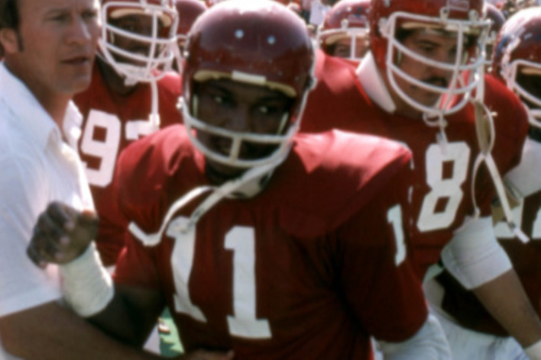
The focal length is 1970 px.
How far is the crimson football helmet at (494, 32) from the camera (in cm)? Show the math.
Endpoints: (488, 2), (489, 70)
True size ≈ 37.0 cm
Size in pixels = √((489 - 488)² + (70 - 2)²) = 68 px
Distance from the camera = focal length × true size / size in pixels = 1970 × 37.0 / 68 = 1071.9 cm
